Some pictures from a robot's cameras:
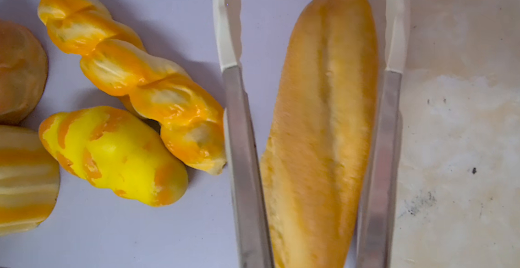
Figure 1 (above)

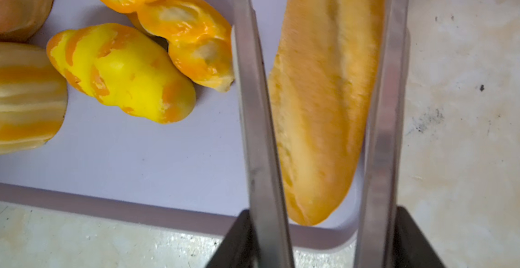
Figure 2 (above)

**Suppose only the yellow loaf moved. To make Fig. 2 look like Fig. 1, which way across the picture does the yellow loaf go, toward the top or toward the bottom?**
toward the bottom

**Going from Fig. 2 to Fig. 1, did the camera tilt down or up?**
up

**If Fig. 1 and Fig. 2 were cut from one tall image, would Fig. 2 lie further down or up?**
down

